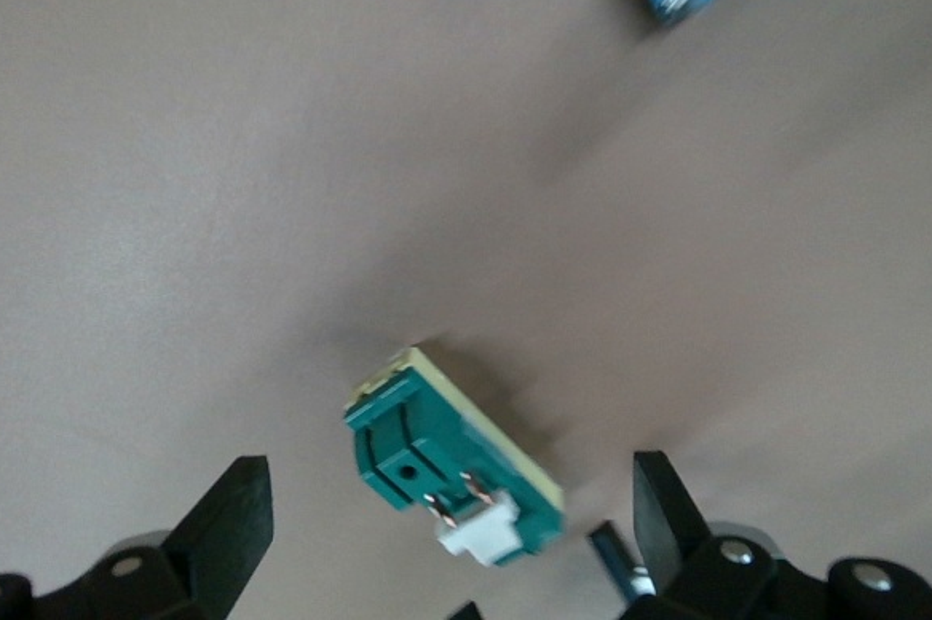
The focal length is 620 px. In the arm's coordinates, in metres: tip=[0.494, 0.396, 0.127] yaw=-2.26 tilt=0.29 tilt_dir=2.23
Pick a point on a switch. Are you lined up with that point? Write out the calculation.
Switch: pixel (450, 458)
Spot straight below the gripper: (485, 262)
Error right in the image ≈ -0.014 m
Error up in the image ≈ -0.075 m
Image right, in the arm's axes = (cos(yaw), sin(yaw)) = (cos(-2.26), sin(-2.26)) = (-0.636, -0.772)
Image up, in the arm's axes = (-sin(yaw), cos(yaw)) = (0.772, -0.636)
Move = error right · image right + error up · image up = -0.014 · (-0.636, -0.772) + (-0.075) · (0.772, -0.636) = (-0.049, 0.059) m
Goal = tip + move = (0.494, 0.396) + (-0.049, 0.059) = (0.445, 0.455) m
Length of the move = √((-0.049)² + 0.059²) = 0.077 m
Lined up (within 0.02 m)? 0.077 ≥ 0.02, so no
